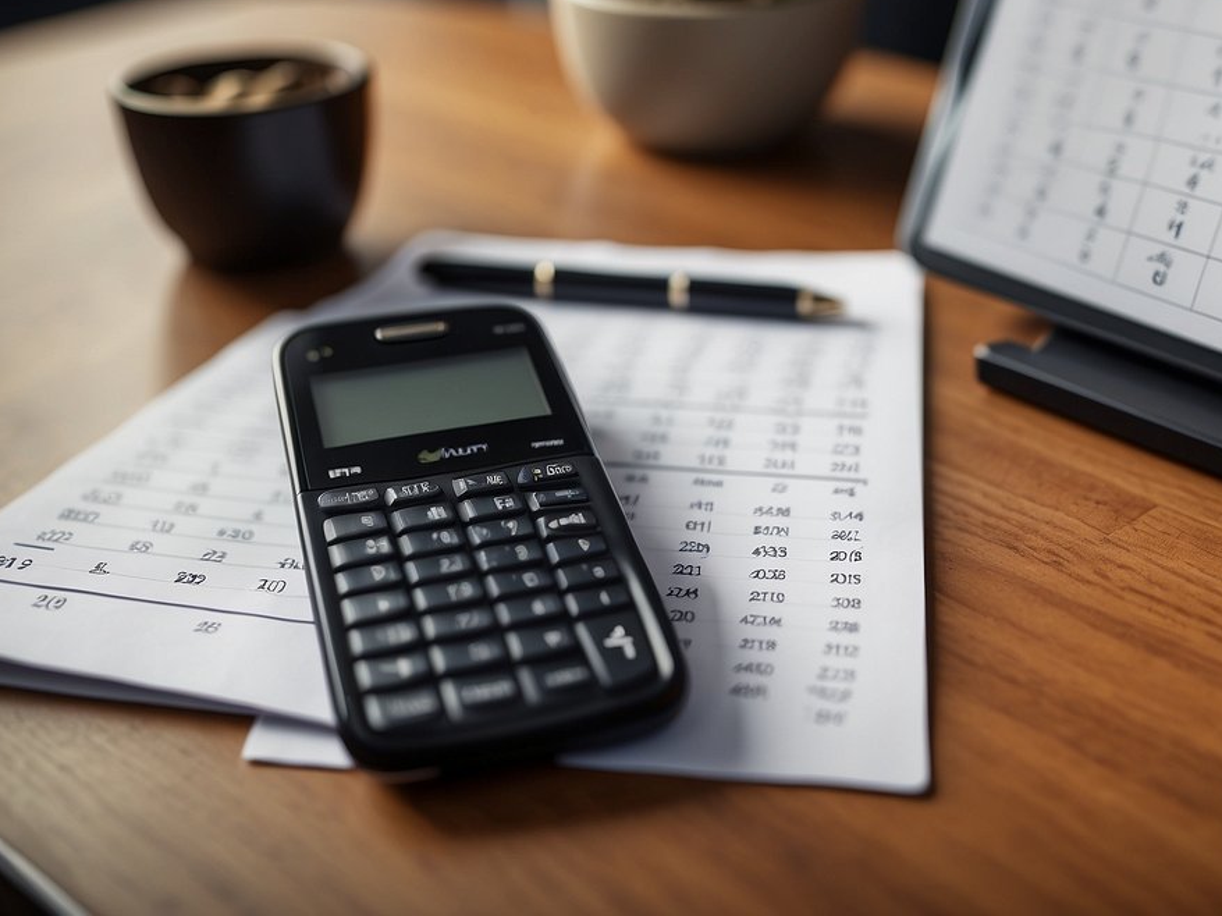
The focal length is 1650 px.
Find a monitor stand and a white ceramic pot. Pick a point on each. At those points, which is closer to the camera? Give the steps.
Monitor stand: at (1171, 414), depth ≈ 47.3 cm
White ceramic pot: at (703, 56), depth ≈ 62.8 cm
Compare the depths: 47.3 < 62.8
Closer to the camera: monitor stand
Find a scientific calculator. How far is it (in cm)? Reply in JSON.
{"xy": [464, 543], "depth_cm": 41.7}
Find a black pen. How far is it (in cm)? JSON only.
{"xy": [631, 290], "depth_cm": 55.2}
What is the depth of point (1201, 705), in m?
0.394
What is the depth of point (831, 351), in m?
0.527
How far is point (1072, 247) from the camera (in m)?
0.507
